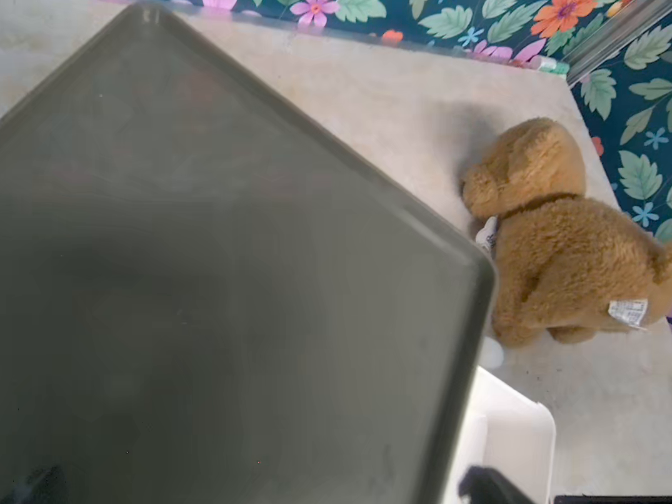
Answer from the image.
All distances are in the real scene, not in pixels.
<question>Compute the norm of the vector from the point at 9,18 to the point at 567,454.</question>
<answer>70.2 centimeters</answer>
<question>What's the distance from my viewpoint to the point at 501,59?</question>
<answer>71.5 centimeters</answer>
<question>Which has the larger distance to the camera, the point at 9,18 or the point at 225,423?</question>
<answer>the point at 9,18</answer>
<question>Need the closer of the point at 567,454 and the point at 141,146 to the camera.</question>
<answer>the point at 141,146</answer>
<question>Depth to the point at 50,384, please.</question>
<answer>11.8 centimeters</answer>
<question>camera to the point at 452,435 distance pls</question>
<answer>17.0 centimeters</answer>
<question>How far is the point at 141,146 away from the point at 452,435?</question>
<answer>16.1 centimeters</answer>
